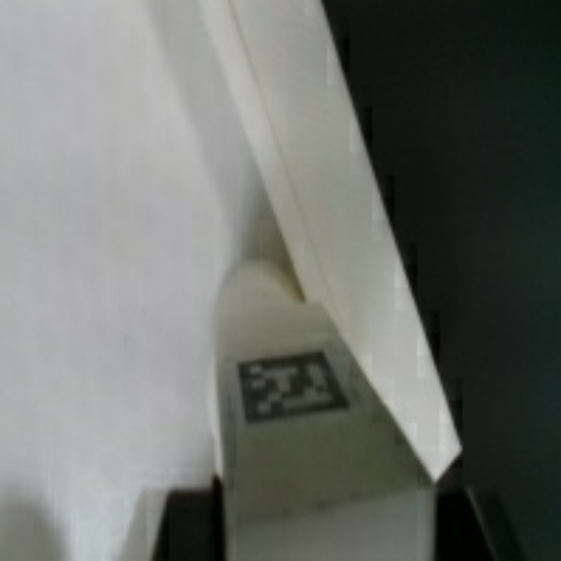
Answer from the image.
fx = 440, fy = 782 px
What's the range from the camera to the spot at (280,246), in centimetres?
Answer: 15.1
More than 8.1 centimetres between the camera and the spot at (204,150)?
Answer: yes
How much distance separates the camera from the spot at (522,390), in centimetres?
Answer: 17.0
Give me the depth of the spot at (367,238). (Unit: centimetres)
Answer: 12.6
